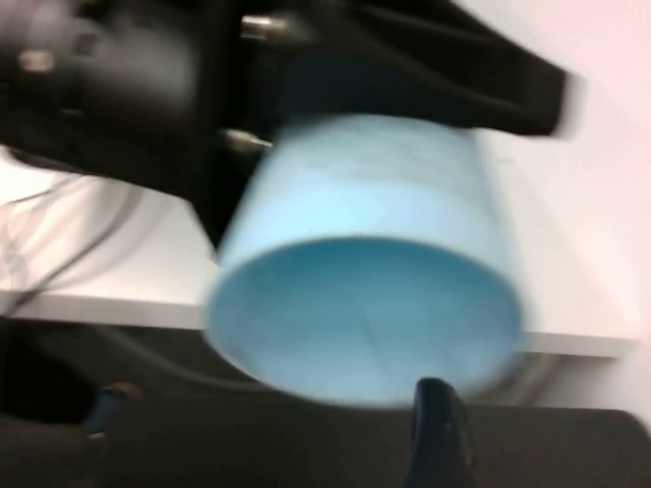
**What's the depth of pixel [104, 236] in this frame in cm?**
69.3

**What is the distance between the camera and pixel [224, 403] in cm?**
59.3

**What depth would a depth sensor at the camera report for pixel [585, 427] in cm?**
68.3

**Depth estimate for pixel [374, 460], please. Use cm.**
57.5

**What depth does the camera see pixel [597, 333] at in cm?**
75.1

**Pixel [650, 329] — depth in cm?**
74.9

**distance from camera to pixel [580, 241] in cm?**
81.4

